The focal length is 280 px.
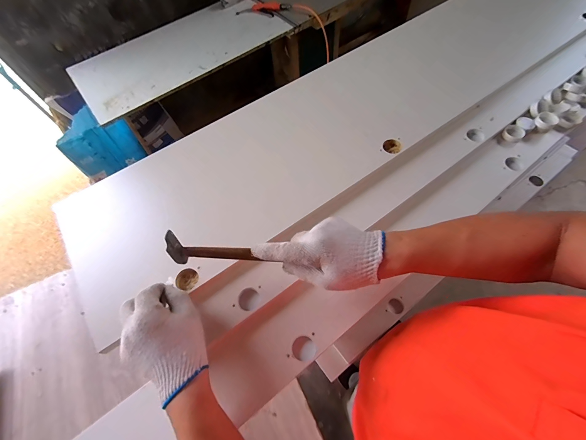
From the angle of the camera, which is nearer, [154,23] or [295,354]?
[295,354]

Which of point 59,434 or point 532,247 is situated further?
point 59,434

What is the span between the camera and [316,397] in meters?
1.238

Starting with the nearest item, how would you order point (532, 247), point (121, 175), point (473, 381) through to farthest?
point (473, 381) → point (532, 247) → point (121, 175)

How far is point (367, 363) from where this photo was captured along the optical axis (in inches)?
18.95

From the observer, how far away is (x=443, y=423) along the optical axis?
256 millimetres

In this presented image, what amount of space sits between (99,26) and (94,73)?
431 millimetres

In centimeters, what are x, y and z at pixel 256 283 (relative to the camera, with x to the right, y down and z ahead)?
(-5.9, 10.1, 44.4)

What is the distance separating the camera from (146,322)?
325 millimetres

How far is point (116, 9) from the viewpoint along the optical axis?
145.1cm

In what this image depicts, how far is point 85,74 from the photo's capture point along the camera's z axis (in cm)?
124.9

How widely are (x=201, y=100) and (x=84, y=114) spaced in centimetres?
74.5

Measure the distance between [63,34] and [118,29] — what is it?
0.860ft

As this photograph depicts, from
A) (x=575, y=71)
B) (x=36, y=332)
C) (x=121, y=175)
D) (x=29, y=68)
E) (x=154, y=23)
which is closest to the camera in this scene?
(x=121, y=175)

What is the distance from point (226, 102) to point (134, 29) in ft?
2.119

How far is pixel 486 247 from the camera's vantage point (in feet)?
1.107

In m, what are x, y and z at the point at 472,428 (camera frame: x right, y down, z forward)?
(0.149, 0.174, 0.232)

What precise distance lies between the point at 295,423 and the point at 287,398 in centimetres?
5.2

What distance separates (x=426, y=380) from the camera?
31.3 centimetres

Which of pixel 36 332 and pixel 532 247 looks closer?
pixel 532 247

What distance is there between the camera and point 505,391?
0.758 feet

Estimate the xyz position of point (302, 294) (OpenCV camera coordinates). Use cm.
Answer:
(1.6, 12.1, 45.3)

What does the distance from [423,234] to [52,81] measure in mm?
1898
